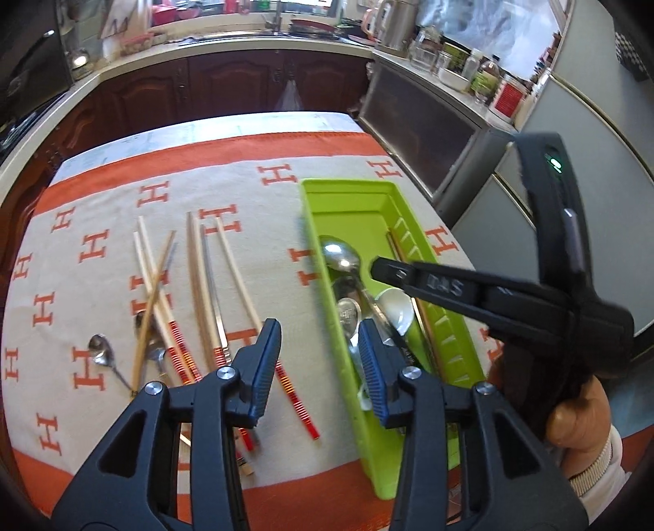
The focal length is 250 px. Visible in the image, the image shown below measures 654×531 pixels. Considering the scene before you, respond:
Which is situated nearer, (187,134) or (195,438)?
(195,438)

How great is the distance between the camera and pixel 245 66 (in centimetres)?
69.2

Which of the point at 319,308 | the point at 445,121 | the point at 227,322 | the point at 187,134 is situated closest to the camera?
the point at 227,322

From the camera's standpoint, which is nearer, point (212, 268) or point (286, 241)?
point (212, 268)

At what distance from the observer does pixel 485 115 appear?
1.648 feet

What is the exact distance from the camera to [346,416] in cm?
17.5

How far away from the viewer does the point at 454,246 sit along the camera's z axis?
0.307m

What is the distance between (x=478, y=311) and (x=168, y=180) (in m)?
0.365

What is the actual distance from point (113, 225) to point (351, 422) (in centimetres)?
34.1

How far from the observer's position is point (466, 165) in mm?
579

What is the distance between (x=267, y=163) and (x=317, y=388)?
11.56 inches

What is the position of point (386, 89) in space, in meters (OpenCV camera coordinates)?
(0.254, -0.649, 0.795)

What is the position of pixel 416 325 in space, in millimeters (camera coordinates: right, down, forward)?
(95, 68, 229)

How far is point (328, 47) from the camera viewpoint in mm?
717

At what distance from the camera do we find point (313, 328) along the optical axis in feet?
0.712

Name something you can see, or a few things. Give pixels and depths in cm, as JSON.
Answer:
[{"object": "orange-and-cream cloth", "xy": [123, 262], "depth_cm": 21.3}, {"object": "cutlery tray", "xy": [348, 204], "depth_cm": 29.4}]

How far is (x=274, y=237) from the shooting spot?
0.266 meters

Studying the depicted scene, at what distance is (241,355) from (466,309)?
89 mm
